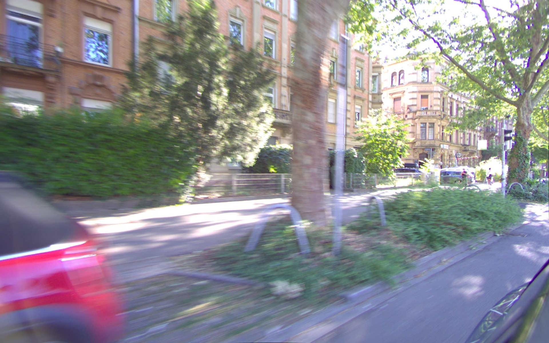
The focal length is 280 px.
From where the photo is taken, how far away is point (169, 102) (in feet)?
28.3

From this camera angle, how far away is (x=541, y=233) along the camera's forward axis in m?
6.79

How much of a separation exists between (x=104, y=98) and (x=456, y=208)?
1469 cm

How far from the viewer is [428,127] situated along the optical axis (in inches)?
1458

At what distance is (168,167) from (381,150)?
14.0 m

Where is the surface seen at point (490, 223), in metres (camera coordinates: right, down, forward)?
(4.79, 1.16, 6.18)

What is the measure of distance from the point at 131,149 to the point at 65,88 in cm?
708

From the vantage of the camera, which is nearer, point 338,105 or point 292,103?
point 338,105

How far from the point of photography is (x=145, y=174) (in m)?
8.65

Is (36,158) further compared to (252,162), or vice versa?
(252,162)

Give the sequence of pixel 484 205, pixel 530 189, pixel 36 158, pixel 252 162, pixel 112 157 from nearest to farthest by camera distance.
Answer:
pixel 484 205 < pixel 36 158 < pixel 112 157 < pixel 252 162 < pixel 530 189

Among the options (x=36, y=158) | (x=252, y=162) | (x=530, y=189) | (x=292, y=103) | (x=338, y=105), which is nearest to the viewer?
(x=338, y=105)

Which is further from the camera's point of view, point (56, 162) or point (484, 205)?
point (56, 162)

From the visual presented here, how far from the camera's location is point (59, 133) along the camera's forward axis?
723 cm

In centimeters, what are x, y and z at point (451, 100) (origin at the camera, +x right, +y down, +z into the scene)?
(2546, -922, 4006)

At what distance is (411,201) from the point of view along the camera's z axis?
6.01 meters

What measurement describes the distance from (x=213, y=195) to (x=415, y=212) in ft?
22.6

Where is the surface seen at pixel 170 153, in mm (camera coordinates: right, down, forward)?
(-3231, -460, 9110)

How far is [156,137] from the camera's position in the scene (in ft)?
28.3

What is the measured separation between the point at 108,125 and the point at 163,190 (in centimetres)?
245

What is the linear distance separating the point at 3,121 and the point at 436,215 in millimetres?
9613

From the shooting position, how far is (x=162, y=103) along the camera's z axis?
9170 mm

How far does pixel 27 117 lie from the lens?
6865mm
